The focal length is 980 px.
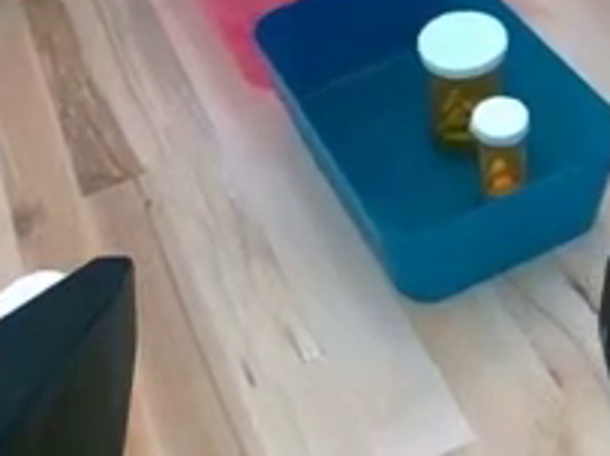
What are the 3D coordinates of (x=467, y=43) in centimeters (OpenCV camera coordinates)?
(8.4, -9.7, 50.3)

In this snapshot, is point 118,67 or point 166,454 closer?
point 166,454

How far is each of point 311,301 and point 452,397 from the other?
3.49 inches

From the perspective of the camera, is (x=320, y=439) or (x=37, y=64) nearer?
(x=320, y=439)

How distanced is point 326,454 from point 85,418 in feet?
1.232

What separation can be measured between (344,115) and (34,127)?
205 millimetres

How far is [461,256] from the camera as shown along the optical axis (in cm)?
47.0

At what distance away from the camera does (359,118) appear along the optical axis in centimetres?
58.6

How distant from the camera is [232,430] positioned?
469 millimetres

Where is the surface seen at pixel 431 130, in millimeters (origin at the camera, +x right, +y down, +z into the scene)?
(72, -57, 556)

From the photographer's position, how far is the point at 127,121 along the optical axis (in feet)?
2.022

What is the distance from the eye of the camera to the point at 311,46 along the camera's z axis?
597 mm

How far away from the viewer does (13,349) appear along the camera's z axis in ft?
0.272

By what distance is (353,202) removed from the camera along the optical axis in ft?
1.615

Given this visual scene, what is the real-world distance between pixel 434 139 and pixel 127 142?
19.0 cm

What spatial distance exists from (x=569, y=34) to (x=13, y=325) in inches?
21.73

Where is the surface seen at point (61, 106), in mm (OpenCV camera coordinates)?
(-163, -81, 636)

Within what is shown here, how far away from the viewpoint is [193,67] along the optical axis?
2.091ft

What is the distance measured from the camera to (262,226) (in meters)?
0.541

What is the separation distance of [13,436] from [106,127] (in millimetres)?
559

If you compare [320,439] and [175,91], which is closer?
[320,439]
